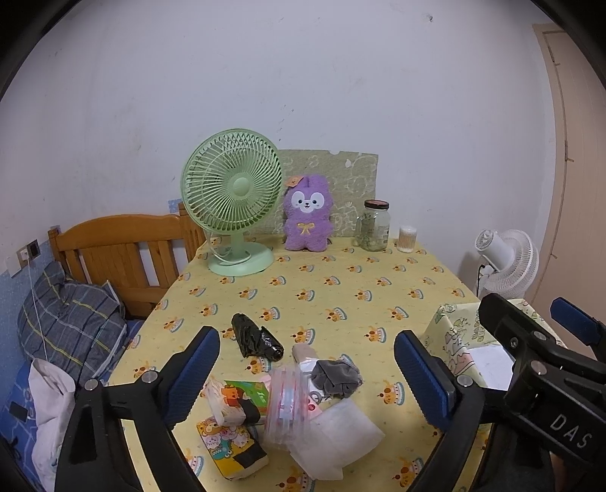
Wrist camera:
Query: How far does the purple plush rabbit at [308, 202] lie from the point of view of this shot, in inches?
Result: 24.6 in
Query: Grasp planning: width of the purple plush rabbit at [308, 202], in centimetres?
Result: 12.2 cm
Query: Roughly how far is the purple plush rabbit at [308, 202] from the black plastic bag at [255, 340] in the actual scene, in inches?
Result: 17.2 in
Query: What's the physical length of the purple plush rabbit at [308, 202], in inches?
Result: 8.7 in
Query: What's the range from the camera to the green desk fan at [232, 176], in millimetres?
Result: 399 mm
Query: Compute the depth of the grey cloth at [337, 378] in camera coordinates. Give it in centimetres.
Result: 23.3 cm
